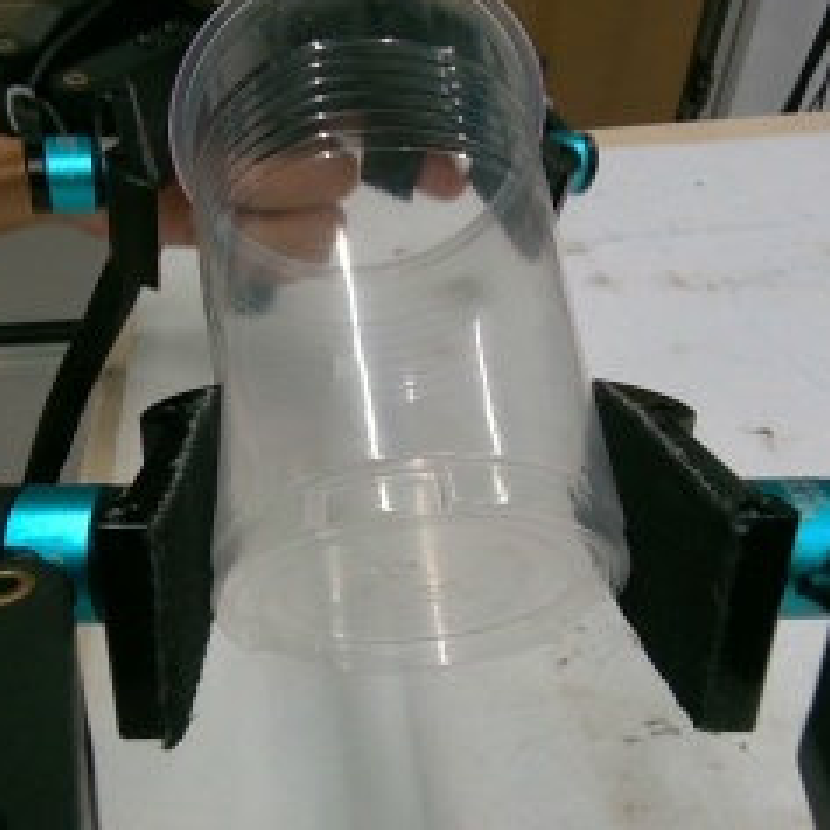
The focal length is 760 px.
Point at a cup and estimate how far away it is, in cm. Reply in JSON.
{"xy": [372, 117], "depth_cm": 9.5}
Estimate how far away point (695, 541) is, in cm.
8.0
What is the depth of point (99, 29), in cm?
19.5
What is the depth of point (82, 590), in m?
0.076
